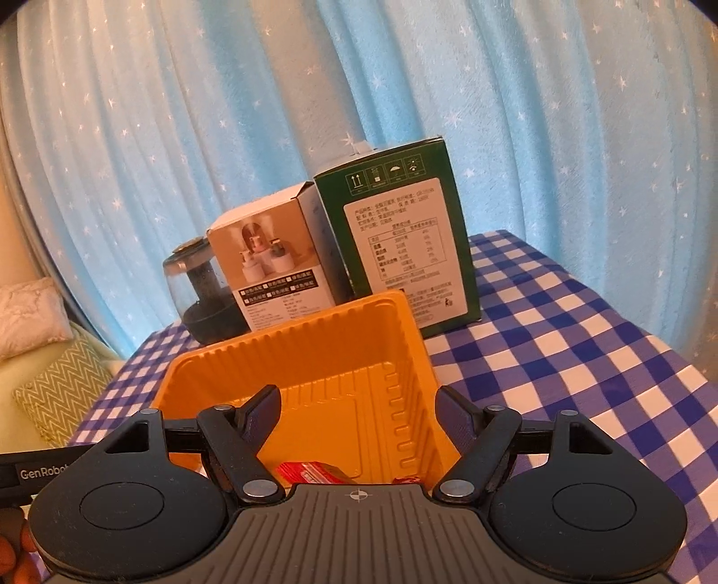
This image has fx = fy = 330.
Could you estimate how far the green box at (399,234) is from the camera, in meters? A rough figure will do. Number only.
0.31
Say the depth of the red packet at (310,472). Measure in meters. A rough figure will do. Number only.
0.20
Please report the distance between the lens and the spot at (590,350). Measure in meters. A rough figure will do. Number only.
0.26
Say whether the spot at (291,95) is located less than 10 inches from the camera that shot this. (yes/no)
No
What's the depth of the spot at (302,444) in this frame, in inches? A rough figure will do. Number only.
11
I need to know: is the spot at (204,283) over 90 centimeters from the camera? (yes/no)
No
